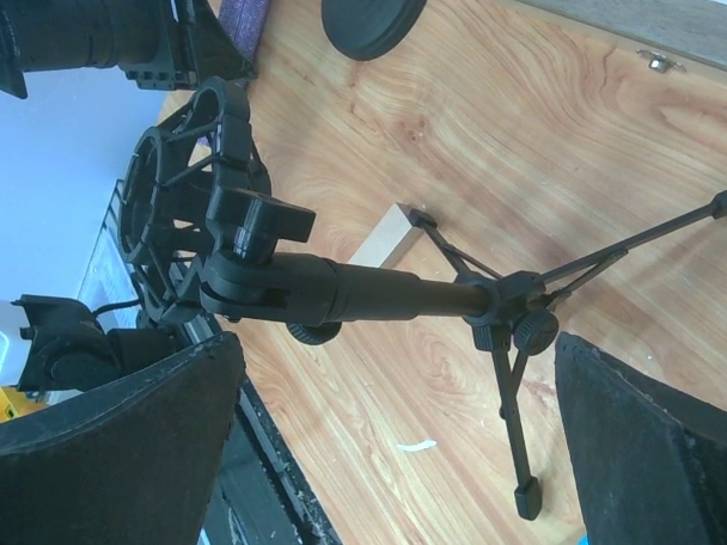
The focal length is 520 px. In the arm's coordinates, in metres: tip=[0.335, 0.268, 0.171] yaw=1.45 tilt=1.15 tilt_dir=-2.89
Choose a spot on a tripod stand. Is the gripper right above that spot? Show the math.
Tripod stand: pixel (244, 281)
Where the gripper would land: (539, 348)
Offset right in the picture ≈ -0.019 m
Offset up in the picture ≈ 0.017 m
Picture right, in the arm's axes = (cos(yaw), sin(yaw)) = (cos(1.45), sin(1.45)) = (0.121, 0.993)
Picture up, in the arm's axes = (-sin(yaw), cos(yaw)) = (-0.993, 0.121)
Move = offset right × picture right + offset up × picture up = -0.019 × (0.121, 0.993) + 0.017 × (-0.993, 0.121) = (-0.019, -0.017) m
Target = tip + move = (0.335, 0.268) + (-0.019, -0.017) = (0.316, 0.251) m
Distance to move = √((-0.019)² + (-0.017)²) = 0.025 m
Lined up (within 0.02 m)? 0.025 ≥ 0.02, so no
